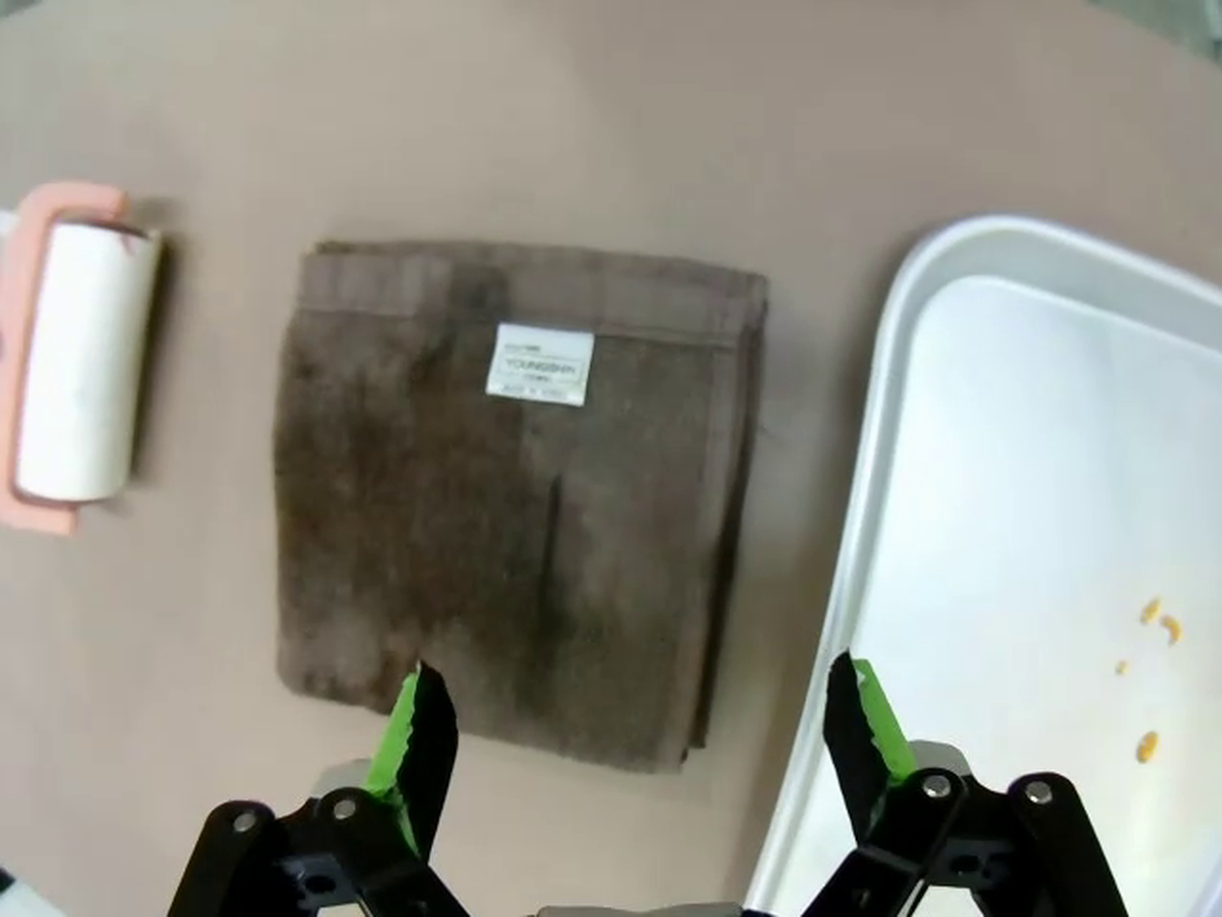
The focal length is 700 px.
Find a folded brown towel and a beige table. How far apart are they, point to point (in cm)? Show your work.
Folded brown towel: pixel (518, 518), depth ≈ 22.2 cm
Beige table: pixel (575, 134), depth ≈ 22.2 cm
Gap in the image plane ≈ 13.3 cm
Depth gap = 22.2 - 22.2 = 0.0 cm
Straight-line distance = √(gap in the image plane² + depth gap²) = √(13.3² + 0.0²) = 13.3 cm
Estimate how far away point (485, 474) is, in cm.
22.2
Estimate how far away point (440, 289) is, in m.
0.219
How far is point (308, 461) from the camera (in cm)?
23.2
